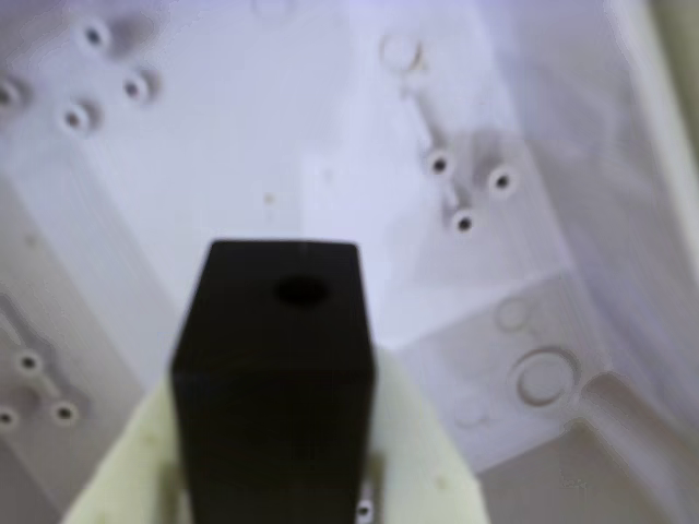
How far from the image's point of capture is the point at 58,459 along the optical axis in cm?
16.6

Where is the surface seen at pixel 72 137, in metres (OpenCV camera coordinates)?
(-0.044, -0.018, 0.149)

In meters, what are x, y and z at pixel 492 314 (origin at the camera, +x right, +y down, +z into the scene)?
(0.024, 0.011, 0.164)

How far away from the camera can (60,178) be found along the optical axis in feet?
0.50

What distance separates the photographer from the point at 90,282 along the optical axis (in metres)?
0.16

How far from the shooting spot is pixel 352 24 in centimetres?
14.7

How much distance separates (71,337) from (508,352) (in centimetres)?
7.6

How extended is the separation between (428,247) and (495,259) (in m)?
0.01

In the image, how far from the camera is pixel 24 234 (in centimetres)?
15.4

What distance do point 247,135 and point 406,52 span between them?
2.9cm

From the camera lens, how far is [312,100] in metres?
0.15

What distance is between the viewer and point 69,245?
15.5 cm

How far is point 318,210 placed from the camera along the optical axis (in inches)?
6.14

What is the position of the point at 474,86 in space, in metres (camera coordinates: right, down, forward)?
(0.020, -0.027, 0.151)

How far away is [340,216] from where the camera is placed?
0.16 m

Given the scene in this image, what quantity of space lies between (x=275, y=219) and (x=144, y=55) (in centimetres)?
3.4

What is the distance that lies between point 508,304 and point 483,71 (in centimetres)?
4.1

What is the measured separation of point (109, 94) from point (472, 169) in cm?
5.9
